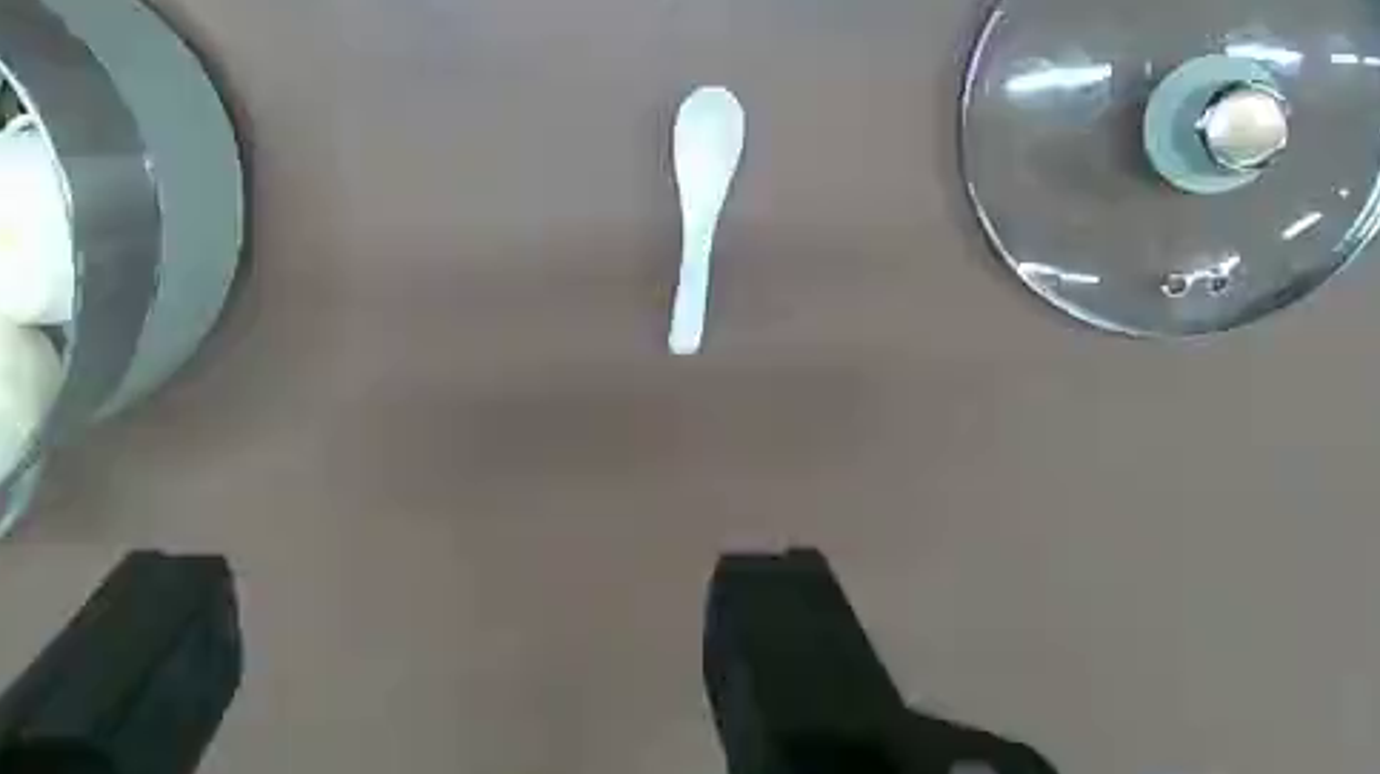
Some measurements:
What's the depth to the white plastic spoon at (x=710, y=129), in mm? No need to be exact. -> I'd estimate 584 millimetres.
